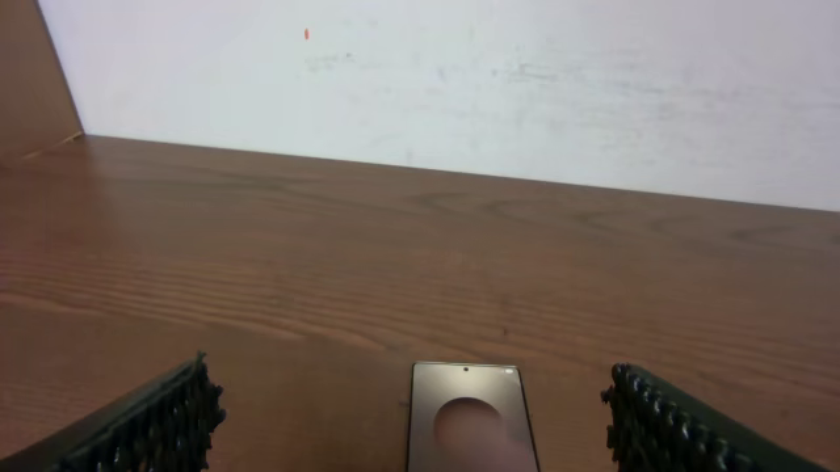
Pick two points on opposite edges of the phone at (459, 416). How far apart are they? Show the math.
Real span ≈ 7.7 cm
Edge pixels: (410, 416), (528, 416)
Span in pixels = 528 - 410 = 118 px
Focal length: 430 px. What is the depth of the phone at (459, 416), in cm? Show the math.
Depth = focal length * real span / span in pixels = 430 * 7.7 / 118 = 28.1 cm
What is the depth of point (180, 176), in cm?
52.8
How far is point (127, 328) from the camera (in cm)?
31.4
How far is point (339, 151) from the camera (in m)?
0.607
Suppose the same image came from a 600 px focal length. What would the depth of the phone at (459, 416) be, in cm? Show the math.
Depth = focal length * real span / span in pixels = 600 * 7.7 / 118 = 39.2 cm
